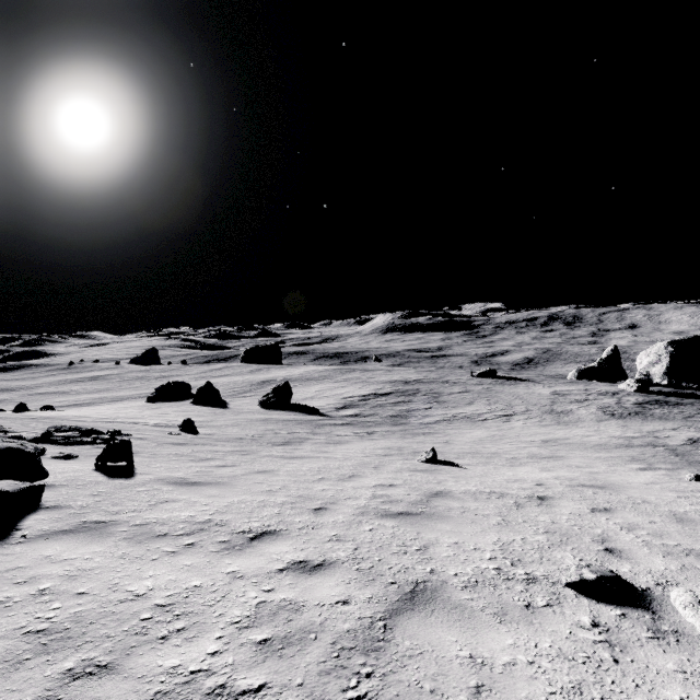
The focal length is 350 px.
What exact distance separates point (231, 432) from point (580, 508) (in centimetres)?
1371

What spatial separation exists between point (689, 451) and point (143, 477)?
18.4m

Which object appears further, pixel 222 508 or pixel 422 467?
pixel 422 467

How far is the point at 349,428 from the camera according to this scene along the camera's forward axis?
19312 millimetres

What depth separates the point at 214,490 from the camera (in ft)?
21.4

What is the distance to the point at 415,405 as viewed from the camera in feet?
91.5

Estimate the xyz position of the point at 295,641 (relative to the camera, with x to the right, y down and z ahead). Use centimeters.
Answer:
(-39, 210, 252)

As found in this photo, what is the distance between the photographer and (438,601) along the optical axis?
3180mm

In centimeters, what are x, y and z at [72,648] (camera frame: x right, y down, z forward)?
(-184, 198, 232)

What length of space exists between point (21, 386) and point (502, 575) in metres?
97.6

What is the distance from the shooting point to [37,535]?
162 inches

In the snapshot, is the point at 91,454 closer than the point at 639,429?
Yes

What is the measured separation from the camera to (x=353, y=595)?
3.19 metres

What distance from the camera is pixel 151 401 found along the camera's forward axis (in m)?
39.9

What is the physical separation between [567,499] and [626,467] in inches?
227

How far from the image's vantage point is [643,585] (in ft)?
12.0

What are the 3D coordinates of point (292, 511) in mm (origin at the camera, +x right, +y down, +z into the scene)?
(-919, 2582, 5602)

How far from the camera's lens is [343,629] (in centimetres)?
269

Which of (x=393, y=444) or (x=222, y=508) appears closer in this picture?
(x=222, y=508)

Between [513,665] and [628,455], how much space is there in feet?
45.9

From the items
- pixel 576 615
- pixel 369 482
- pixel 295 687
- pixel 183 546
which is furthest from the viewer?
pixel 369 482

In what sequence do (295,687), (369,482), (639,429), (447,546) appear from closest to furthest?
(295,687) → (447,546) → (369,482) → (639,429)

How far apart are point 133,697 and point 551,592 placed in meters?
3.57
